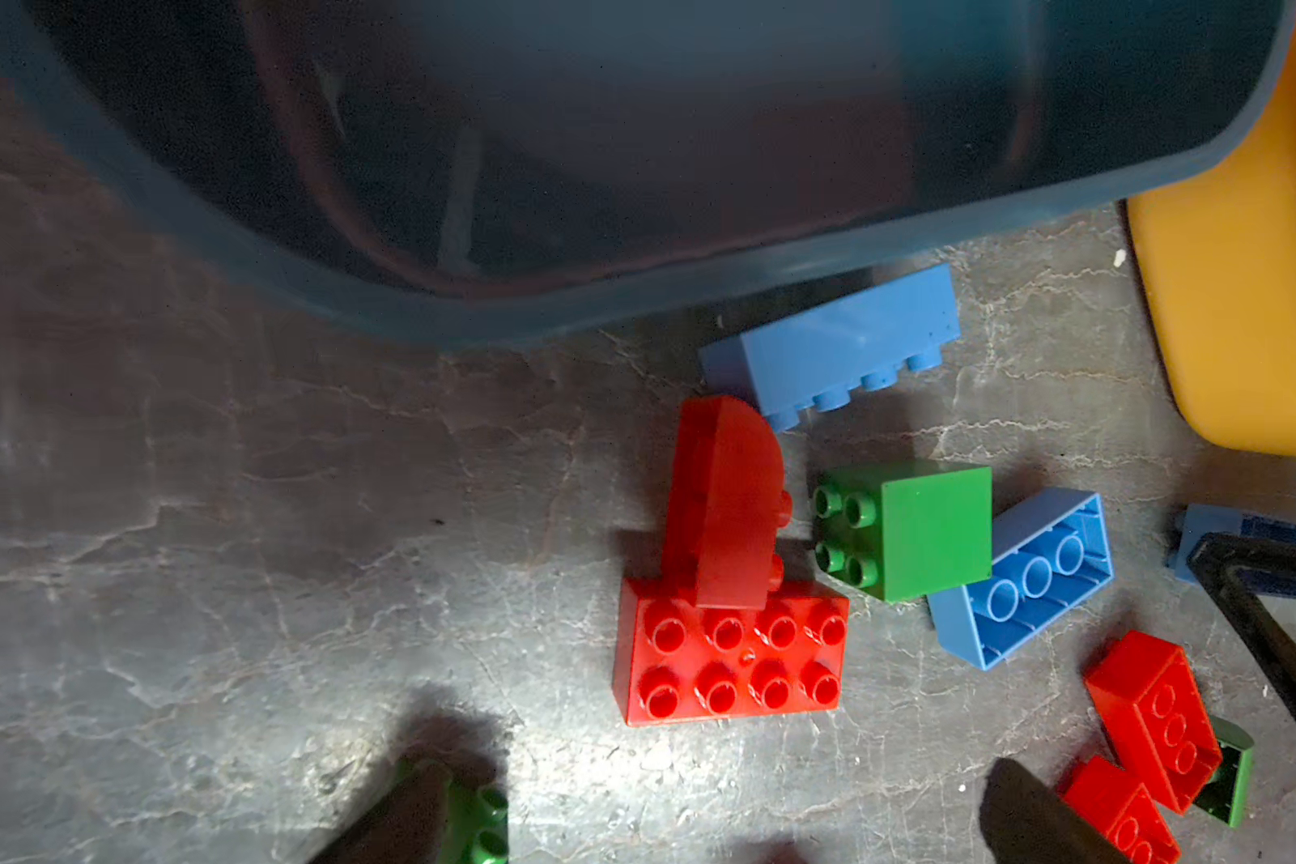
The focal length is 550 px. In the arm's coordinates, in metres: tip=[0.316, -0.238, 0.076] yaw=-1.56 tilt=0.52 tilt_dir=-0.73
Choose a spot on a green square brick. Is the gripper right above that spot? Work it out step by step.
Green square brick: pixel (907, 530)
Spot straight below the gripper: (641, 680)
Error right in the picture ≈ 0.071 m
Error up in the picture ≈ 0.033 m
Picture right, in the arm's axes = (cos(yaw), sin(yaw)) = (cos(-1.56), sin(-1.56)) = (0.011, -1.000)
Picture up, in the arm's axes = (-sin(yaw), cos(yaw)) = (1.000, 0.011)
Move = error right × picture right + error up × picture up = 0.071 × (0.011, -1.000) + 0.033 × (1.000, 0.011) = (0.034, -0.071) m
New position = tip + move = (0.316, -0.238) + (0.034, -0.071) = (0.350, -0.309) m
Distance to move = √(0.034² + (-0.071)²) = 0.079 m
Lined up (within 0.02 m)? 0.079 ≥ 0.02, so no
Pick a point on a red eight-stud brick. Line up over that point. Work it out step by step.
Red eight-stud brick: pixel (729, 660)
Spot straight below the gripper: (641, 680)
Error right in the picture ≈ 0.025 m
Error up in the picture ≈ 0.001 m
Picture right, in the arm's axes = (cos(yaw), sin(yaw)) = (cos(-1.56), sin(-1.56)) = (0.011, -1.000)
Picture up, in the arm's axes = (-sin(yaw), cos(yaw)) = (1.000, 0.011)
Move = error right × picture right + error up × picture up = 0.025 × (0.011, -1.000) + 0.001 × (1.000, 0.011) = (0.001, -0.025) m
New position = tip + move = (0.316, -0.238) + (0.001, -0.025) = (0.317, -0.263) m
Distance to move = √(0.001² + (-0.025)²) = 0.025 m
Already lined up (within 0.02 m)? 0.025 ≥ 0.02, so no
